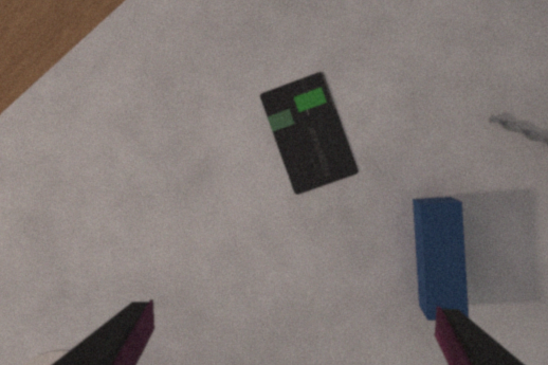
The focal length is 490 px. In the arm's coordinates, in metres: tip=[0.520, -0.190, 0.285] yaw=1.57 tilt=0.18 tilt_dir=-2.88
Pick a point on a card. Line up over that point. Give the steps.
Card: pixel (309, 133)
Spot straight below the gripper: (312, 187)
Error right in the picture ≈ -0.003 m
Error up in the picture ≈ 0.042 m
Picture right, in the arm's axes = (cos(yaw), sin(yaw)) = (cos(1.57), sin(1.57)) = (0.001, 1.000)
Picture up, in the arm's axes = (-sin(yaw), cos(yaw)) = (-1.000, 0.001)
Move = error right × picture right + error up × picture up = -0.003 × (0.001, 1.000) + 0.042 × (-1.000, 0.001) = (-0.042, -0.003) m
New position = tip + move = (0.520, -0.190) + (-0.042, -0.003) = (0.478, -0.193) m
Distance to move = √((-0.042)² + (-0.003)²) = 0.042 m
Already lined up (within 0.02 m)? 0.042 ≥ 0.02, so no
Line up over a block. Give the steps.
Block: pixel (440, 255)
Spot straight below the gripper: (312, 187)
Error right in the picture ≈ 0.093 m
Error up in the picture ≈ -0.045 m
Picture right, in the arm's axes = (cos(yaw), sin(yaw)) = (cos(1.57), sin(1.57)) = (0.001, 1.000)
Picture up, in the arm's axes = (-sin(yaw), cos(yaw)) = (-1.000, 0.001)
Move = error right × picture right + error up × picture up = 0.093 × (0.001, 1.000) + (-0.045) × (-1.000, 0.001) = (0.045, 0.093) m
New position = tip + move = (0.520, -0.190) + (0.045, 0.093) = (0.565, -0.097) m
Distance to move = √(0.045² + 0.093²) = 0.103 m
Already lined up (within 0.02 m)? 0.103 ≥ 0.02, so no
